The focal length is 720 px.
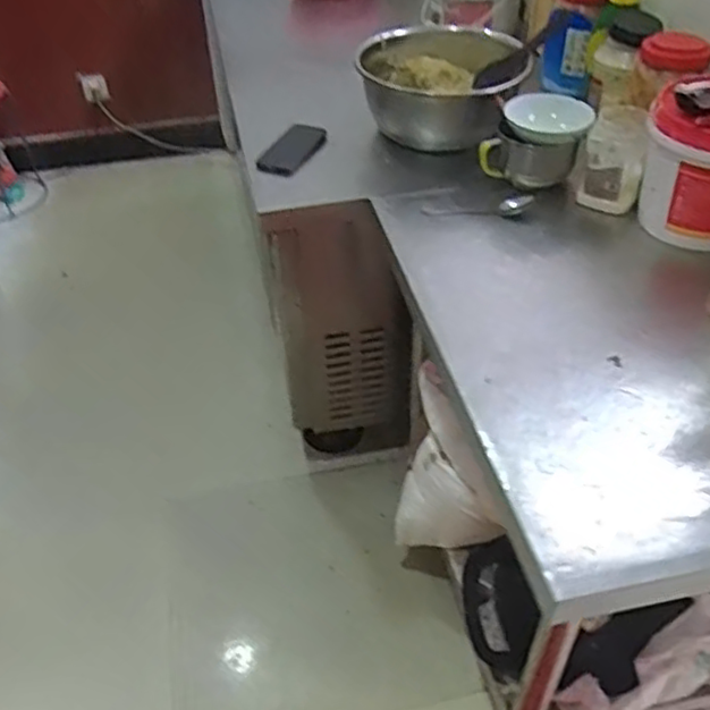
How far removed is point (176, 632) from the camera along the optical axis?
1.647 meters

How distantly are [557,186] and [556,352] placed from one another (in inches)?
17.62

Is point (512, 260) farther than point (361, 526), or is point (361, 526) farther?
point (361, 526)

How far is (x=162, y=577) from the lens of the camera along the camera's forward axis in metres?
1.736

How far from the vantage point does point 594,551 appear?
2.397ft

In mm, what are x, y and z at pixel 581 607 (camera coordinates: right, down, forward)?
(225, 251, 717)

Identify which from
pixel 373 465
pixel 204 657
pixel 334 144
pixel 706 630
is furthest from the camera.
pixel 373 465

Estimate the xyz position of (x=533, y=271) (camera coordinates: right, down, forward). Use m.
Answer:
(0.276, -0.129, 1.115)

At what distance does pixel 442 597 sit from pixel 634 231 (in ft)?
2.859

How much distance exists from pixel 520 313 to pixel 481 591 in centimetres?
52.4

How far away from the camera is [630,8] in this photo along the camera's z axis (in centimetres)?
134.3

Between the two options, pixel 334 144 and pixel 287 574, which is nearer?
pixel 334 144

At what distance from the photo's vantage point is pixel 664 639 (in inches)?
42.05

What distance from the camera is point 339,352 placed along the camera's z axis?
5.039ft

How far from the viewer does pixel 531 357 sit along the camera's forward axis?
945 mm

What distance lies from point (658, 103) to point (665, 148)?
0.066m

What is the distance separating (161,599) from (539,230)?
1201mm

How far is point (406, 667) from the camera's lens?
156.4cm

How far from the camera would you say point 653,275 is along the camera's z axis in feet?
3.653

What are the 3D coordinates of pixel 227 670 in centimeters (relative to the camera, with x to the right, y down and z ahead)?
(-27.9, 69.1, 158.0)

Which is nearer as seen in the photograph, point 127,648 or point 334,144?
point 334,144

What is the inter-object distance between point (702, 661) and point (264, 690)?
2.890 feet

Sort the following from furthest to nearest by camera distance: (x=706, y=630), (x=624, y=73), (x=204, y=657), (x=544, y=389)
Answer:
1. (x=204, y=657)
2. (x=624, y=73)
3. (x=706, y=630)
4. (x=544, y=389)
